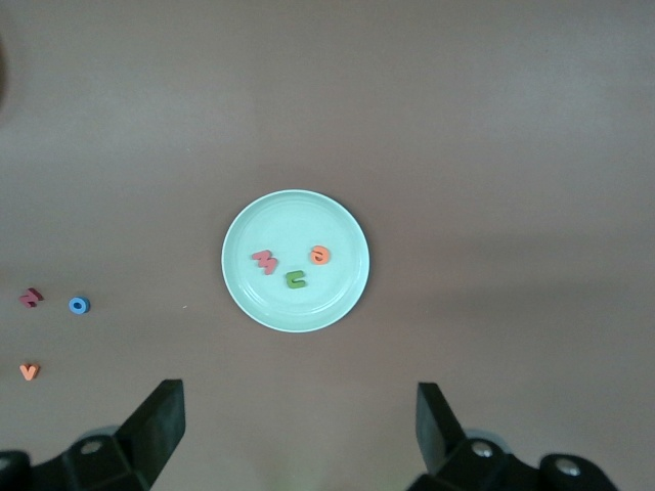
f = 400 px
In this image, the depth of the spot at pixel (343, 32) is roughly 494 mm.
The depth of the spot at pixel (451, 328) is 576 mm.
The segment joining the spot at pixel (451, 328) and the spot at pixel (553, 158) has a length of 271 mm.
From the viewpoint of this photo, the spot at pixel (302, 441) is 620 mm away.
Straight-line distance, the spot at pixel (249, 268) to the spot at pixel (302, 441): 292 mm.
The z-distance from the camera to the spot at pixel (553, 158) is 523 mm.
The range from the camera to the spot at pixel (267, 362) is 592 mm.
